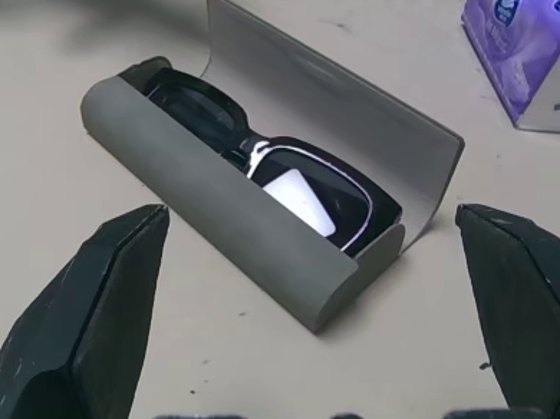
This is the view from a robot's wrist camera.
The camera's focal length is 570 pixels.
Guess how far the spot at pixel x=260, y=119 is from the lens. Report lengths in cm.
29.3 cm
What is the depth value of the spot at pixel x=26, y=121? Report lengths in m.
0.266 m
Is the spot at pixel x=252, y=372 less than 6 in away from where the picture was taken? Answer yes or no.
no
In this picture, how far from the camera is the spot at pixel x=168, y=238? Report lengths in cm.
23.2 cm
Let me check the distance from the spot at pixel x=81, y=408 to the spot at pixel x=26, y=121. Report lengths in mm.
221 mm
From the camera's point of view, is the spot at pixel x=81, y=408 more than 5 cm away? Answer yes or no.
yes
